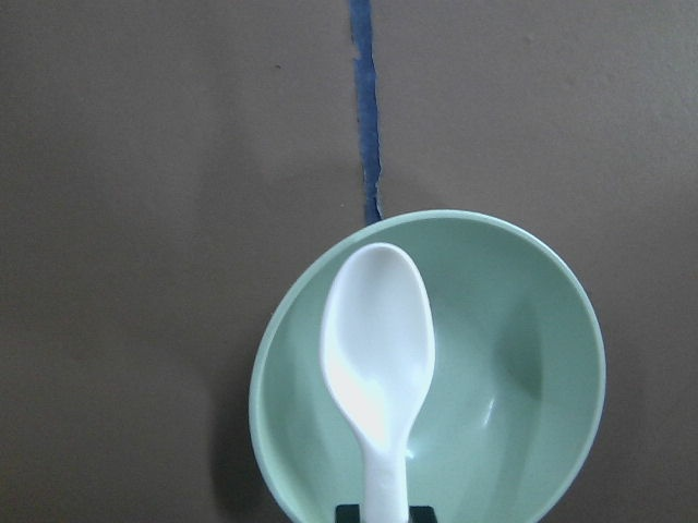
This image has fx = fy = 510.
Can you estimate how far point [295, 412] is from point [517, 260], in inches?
~4.2 in
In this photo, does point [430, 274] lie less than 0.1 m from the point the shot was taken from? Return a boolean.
False
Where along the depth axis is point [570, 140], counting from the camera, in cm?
It's about 24.4 cm away.
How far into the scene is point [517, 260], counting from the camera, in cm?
It's 19.5 cm away.
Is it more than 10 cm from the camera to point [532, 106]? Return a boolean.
True
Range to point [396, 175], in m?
It's 0.230 m away.
